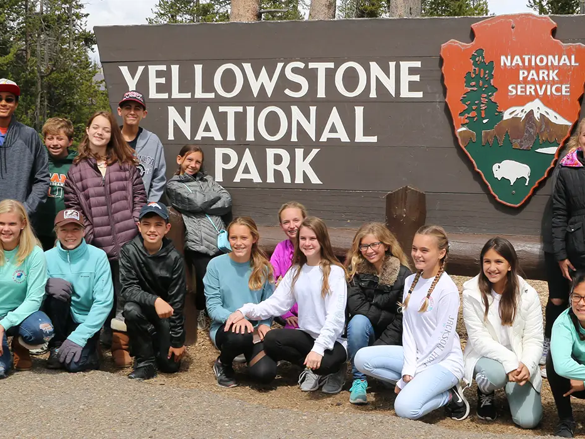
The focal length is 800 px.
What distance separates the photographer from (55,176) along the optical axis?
216 inches

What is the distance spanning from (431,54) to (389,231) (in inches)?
48.9

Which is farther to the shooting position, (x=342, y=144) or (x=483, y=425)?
(x=342, y=144)

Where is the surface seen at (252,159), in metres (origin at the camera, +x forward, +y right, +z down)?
(5.78, -0.28, -0.43)

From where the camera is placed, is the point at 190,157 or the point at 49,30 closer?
the point at 190,157

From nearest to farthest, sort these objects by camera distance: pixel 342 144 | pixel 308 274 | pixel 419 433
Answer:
pixel 419 433
pixel 308 274
pixel 342 144

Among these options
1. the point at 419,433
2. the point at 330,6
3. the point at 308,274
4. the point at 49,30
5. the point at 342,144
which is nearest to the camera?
the point at 419,433

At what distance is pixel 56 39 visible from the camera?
103 ft

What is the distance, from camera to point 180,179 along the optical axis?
18.6 feet

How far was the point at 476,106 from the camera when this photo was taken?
5.12m

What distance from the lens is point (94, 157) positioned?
533 centimetres

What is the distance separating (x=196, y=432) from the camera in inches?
147

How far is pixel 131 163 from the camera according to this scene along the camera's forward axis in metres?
5.38

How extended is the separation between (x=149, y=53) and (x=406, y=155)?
204 centimetres

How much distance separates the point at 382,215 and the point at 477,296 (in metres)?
1.47

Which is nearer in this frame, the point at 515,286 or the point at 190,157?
the point at 515,286

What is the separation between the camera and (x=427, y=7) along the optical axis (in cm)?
2557

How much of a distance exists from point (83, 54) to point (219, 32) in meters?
29.0

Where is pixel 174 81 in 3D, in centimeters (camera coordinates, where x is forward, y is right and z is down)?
(591, -85, -100)

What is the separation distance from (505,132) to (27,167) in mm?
3077

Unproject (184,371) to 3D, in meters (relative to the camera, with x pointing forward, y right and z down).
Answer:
(5.23, -0.69, 0.98)

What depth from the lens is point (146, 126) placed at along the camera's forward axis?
598cm

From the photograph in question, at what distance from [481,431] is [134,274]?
88.9 inches
